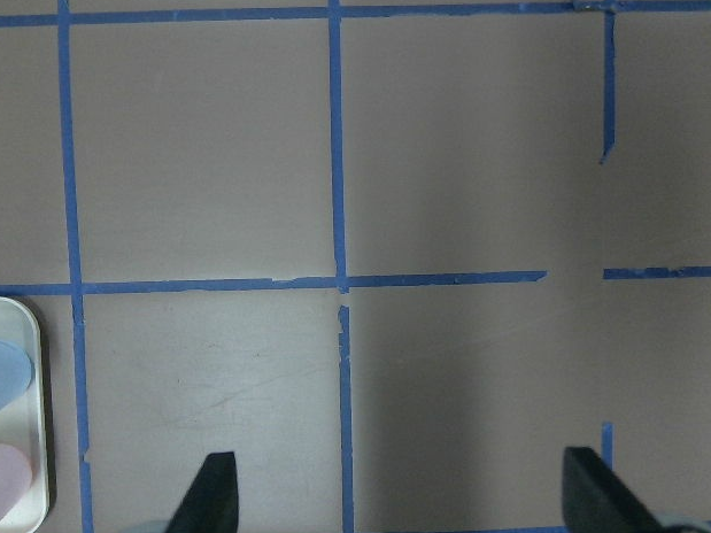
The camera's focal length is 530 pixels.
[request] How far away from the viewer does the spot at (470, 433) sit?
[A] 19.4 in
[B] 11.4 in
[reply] [A]
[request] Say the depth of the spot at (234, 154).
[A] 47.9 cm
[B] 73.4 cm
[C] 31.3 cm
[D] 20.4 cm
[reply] [A]
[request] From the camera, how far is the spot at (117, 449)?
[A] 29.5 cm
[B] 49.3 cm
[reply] [B]
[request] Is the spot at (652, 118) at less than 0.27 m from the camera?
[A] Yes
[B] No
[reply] [B]
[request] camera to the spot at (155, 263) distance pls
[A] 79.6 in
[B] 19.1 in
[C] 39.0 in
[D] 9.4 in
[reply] [B]
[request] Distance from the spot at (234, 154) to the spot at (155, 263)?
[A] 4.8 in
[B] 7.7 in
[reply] [A]
